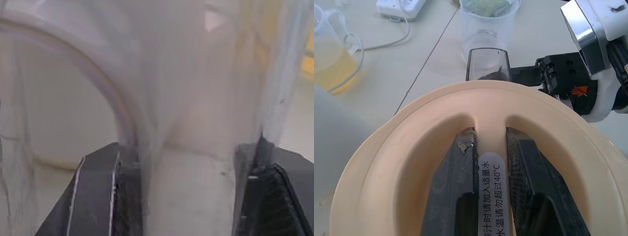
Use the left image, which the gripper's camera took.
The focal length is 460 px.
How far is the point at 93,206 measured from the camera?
0.069m

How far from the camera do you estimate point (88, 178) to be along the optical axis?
0.245 ft

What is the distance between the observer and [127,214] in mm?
76

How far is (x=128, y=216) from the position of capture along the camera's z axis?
78 mm

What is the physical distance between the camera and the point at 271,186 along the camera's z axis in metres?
0.078

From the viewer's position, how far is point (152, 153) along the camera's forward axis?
3.38 inches

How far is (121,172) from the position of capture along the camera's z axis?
7.9cm
